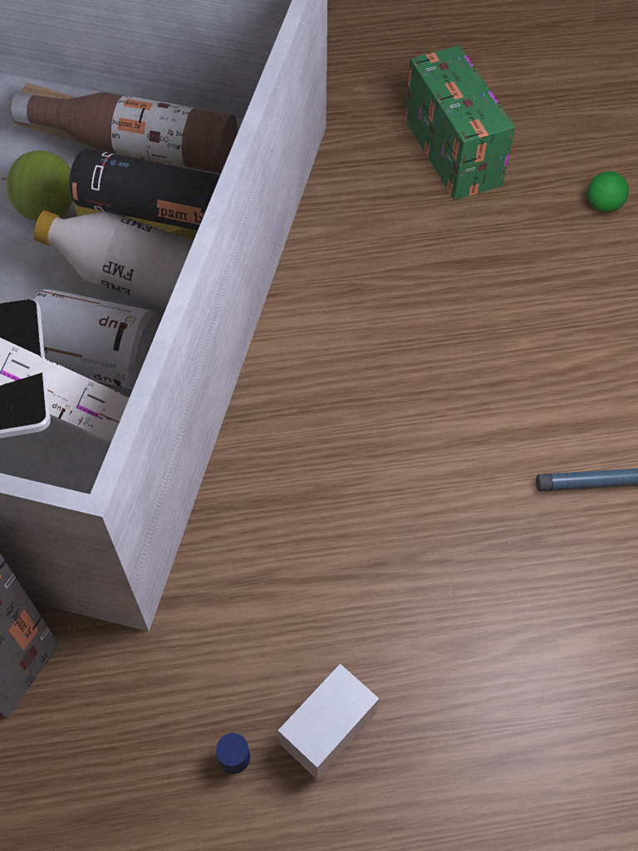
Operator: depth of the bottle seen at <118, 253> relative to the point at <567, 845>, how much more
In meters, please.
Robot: 0.174
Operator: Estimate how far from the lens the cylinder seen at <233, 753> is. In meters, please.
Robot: 0.788
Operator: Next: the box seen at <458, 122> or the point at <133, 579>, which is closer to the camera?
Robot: point at <133, 579>
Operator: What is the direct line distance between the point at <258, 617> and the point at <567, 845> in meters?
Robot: 0.296
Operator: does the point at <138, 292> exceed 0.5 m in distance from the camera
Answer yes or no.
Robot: yes
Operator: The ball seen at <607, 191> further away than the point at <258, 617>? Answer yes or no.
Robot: yes
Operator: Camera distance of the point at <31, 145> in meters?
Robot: 1.139
